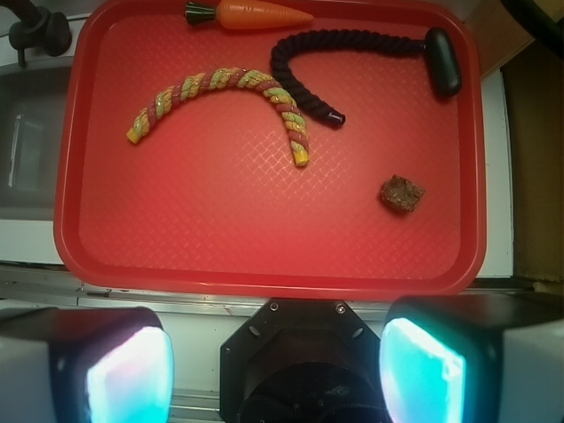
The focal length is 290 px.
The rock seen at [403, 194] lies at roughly 27.0 cm from the camera.
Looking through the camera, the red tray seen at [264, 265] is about 28.0 cm away.
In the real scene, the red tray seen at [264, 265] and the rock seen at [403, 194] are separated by 14.4 cm, point to point.
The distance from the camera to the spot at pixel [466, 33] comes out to 27.6 cm.
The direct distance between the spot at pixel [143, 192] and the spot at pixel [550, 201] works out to 37.7 cm.
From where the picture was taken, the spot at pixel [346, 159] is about 28.6 cm away.
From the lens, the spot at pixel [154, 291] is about 28.0 cm away.
